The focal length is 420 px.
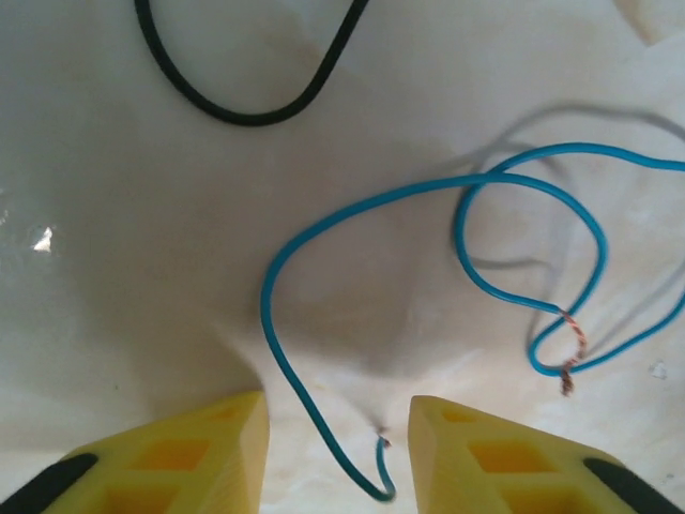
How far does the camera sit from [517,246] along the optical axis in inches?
3.69

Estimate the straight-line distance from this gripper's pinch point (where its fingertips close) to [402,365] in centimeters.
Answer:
1.9

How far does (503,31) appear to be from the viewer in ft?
0.231

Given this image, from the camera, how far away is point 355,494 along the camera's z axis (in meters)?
0.121

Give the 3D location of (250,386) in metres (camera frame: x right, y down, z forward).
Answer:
(-0.018, 0.027, 0.091)

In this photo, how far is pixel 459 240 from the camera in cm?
8.7

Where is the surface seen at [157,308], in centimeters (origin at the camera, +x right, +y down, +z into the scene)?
(-3.2, 0.9, 7.6)

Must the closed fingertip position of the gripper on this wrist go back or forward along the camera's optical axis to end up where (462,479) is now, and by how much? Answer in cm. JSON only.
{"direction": "back", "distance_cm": 3.3}

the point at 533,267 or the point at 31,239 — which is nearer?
the point at 31,239

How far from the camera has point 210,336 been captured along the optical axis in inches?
3.24

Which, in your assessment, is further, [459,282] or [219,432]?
[459,282]

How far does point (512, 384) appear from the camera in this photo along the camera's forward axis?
0.384 ft

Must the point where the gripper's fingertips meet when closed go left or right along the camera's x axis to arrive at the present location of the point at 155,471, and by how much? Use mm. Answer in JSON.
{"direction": "left", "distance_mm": 27}

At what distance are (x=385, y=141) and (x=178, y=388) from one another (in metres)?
0.063

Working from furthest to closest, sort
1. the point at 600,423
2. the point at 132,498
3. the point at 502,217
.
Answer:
the point at 600,423 > the point at 502,217 > the point at 132,498

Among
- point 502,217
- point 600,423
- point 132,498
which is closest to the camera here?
point 132,498

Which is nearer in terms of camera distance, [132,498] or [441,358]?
[132,498]

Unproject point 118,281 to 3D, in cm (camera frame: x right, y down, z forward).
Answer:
(-3.7, 0.4, 7.2)

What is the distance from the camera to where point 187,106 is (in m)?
0.063

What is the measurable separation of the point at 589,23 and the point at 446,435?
77 millimetres

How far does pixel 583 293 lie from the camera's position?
0.351 ft

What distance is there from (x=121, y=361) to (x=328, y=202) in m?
0.049

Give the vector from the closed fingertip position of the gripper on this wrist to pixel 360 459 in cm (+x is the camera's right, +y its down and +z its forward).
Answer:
(0.6, 2.0, 2.0)

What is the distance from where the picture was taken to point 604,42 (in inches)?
3.01

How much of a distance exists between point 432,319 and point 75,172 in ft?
0.246

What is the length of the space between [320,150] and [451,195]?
2.8 centimetres

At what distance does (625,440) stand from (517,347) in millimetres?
84
